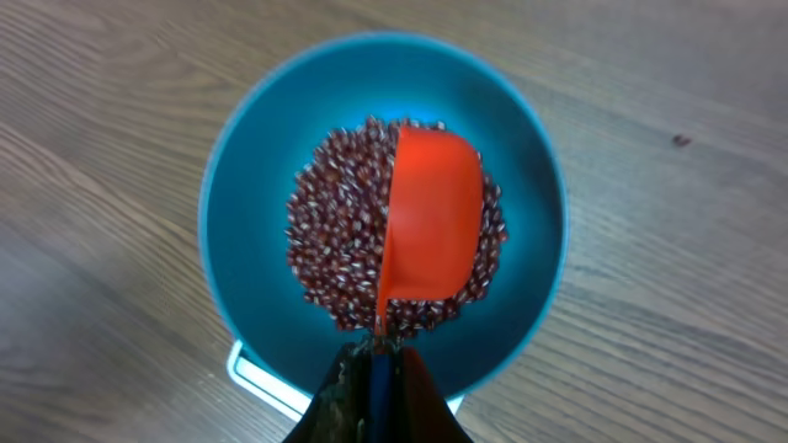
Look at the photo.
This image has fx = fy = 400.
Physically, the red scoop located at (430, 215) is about 5.5 centimeters in length.
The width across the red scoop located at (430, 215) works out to 2.9 centimeters.
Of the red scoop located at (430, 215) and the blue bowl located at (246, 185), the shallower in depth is the red scoop.
